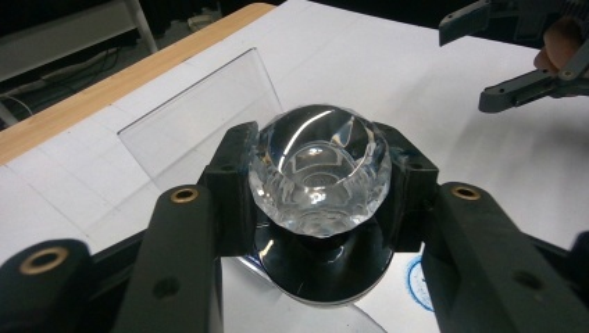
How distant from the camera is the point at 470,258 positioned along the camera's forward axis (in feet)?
0.20

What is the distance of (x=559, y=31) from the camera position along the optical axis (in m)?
0.23

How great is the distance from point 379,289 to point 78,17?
69.58 inches

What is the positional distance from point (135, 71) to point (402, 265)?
453 millimetres

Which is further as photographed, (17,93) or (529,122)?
(17,93)

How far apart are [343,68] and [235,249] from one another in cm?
37.0

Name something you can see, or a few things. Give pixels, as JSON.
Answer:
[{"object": "stamp", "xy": [320, 172]}]

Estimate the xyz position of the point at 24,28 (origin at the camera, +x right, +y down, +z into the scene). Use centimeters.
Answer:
(-113.1, -58.0, 125.4)

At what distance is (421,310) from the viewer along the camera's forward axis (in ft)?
0.66

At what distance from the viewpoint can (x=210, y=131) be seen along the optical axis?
0.823 ft

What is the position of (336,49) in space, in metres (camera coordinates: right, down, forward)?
(0.062, -0.175, 0.447)

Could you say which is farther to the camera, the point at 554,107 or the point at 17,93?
the point at 17,93

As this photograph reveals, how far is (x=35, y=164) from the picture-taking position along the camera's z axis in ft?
1.00

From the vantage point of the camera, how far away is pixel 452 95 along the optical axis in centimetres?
36.3

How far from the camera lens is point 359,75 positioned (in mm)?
397

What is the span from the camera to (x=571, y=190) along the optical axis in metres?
0.26

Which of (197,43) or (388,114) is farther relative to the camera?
(197,43)

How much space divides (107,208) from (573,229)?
0.39 meters
